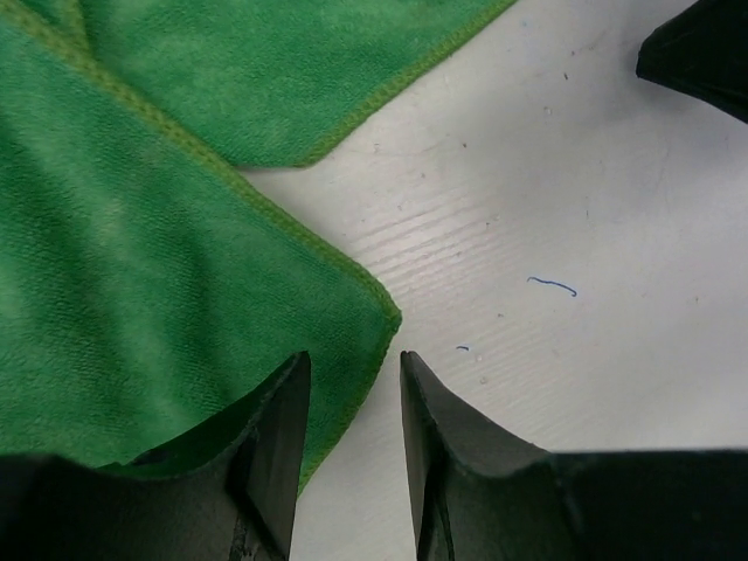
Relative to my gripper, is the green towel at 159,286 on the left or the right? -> Left
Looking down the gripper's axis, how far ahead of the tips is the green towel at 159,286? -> 0.015 m
